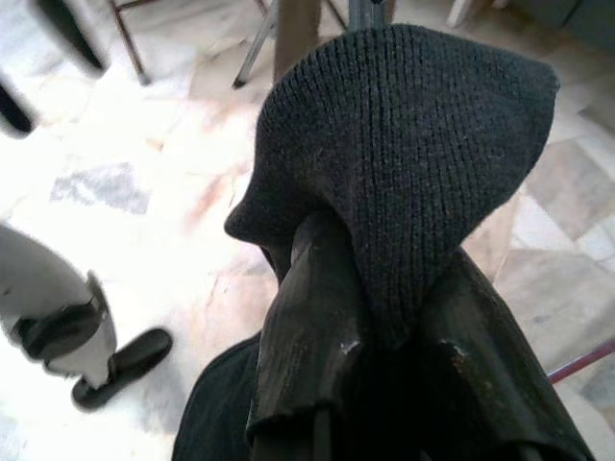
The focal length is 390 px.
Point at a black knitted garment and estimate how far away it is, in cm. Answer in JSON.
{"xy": [408, 129], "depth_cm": 5.9}
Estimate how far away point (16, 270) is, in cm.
32.8
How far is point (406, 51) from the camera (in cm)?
6.2
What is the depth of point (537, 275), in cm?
84.9
